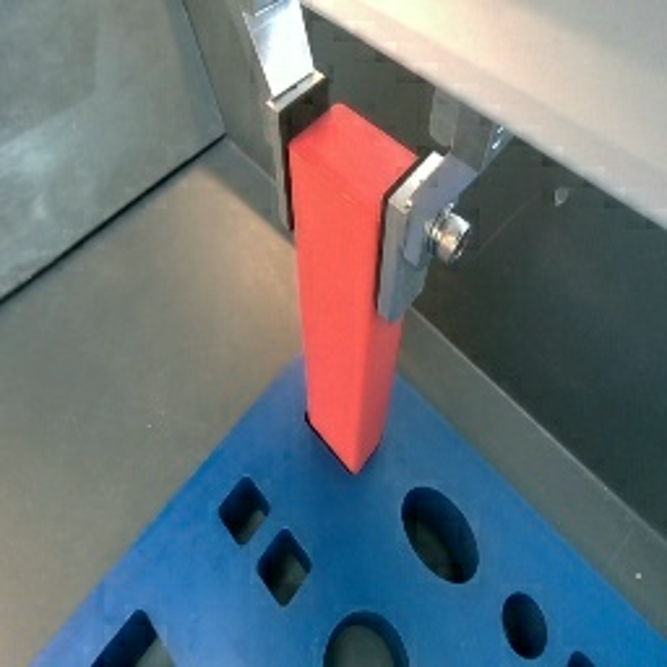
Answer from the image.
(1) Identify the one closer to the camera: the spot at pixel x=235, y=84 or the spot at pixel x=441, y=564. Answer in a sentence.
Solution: The spot at pixel x=441, y=564 is in front.
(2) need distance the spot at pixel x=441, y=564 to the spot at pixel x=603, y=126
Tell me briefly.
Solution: roughly 24.0 centimetres
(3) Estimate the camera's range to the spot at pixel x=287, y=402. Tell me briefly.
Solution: About 25.5 centimetres.
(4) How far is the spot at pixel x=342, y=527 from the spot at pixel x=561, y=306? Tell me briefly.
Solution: Estimated: 17.8 centimetres.
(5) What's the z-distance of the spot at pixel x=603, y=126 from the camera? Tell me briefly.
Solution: About 6.3 centimetres from the camera.
